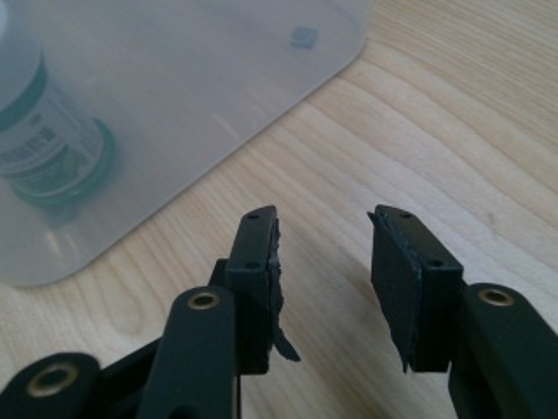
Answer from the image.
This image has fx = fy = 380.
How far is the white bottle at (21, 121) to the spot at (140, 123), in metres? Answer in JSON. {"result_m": 0.051}
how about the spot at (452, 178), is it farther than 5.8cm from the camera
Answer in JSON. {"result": true}
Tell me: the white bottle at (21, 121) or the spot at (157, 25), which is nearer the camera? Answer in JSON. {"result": "white bottle at (21, 121)"}
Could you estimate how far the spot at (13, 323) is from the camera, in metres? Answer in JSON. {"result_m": 0.122}
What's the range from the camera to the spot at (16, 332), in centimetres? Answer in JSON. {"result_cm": 12.0}
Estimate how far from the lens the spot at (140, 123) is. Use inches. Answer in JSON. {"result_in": 6.0}
